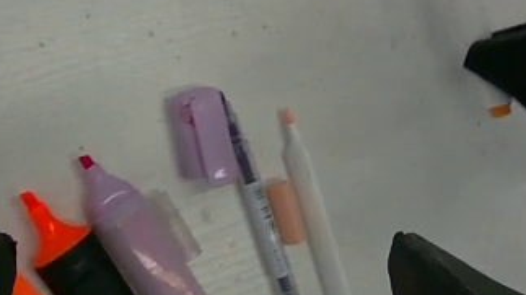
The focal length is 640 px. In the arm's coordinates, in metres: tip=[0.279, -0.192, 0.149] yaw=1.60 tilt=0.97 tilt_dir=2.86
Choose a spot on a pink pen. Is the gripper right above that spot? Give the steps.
Pink pen: at (142, 245)
Spot straight below the gripper: (95, 210)
Offset right in the image ≈ 0.020 m
Offset up in the image ≈ -0.016 m
Image right, in the arm's axes = (cos(yaw), sin(yaw)) = (cos(1.60), sin(1.60)) = (-0.029, 1.000)
Image up, in the arm's axes = (-sin(yaw), cos(yaw)) = (-1.000, -0.029)
Move = offset right × image right + offset up × image up = 0.020 × (-0.029, 1.000) + (-0.016) × (-1.000, -0.029) = (0.015, 0.020) m
Target = tip + move = (0.279, -0.192) + (0.015, 0.020) = (0.294, -0.172) m
Distance to move = √(0.015² + 0.020²) = 0.025 m
Lined up (within 0.02 m)? 0.025 ≥ 0.02, so no
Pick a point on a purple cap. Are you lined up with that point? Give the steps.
Purple cap: at (196, 113)
Spot straight below the gripper: (95, 210)
Offset right in the image ≈ 0.043 m
Offset up in the image ≈ 0.042 m
Image right, in the arm's axes = (cos(yaw), sin(yaw)) = (cos(1.60), sin(1.60)) = (-0.029, 1.000)
Image up, in the arm's axes = (-sin(yaw), cos(yaw)) = (-1.000, -0.029)
Move = offset right × image right + offset up × image up = 0.043 × (-0.029, 1.000) + 0.042 × (-1.000, -0.029) = (-0.043, 0.042) m
Target = tip + move = (0.279, -0.192) + (-0.043, 0.042) = (0.236, -0.150) m
Distance to move = √((-0.043)² + 0.042²) = 0.060 m
Lined up (within 0.02 m)? 0.060 ≥ 0.02, so no
